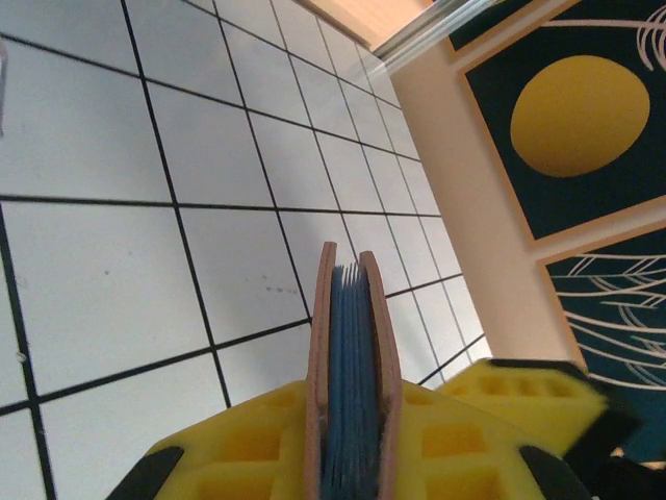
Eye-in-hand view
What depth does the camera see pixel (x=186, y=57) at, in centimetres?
33.9 centimetres.
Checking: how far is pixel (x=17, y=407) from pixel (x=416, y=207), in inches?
20.6 inches.
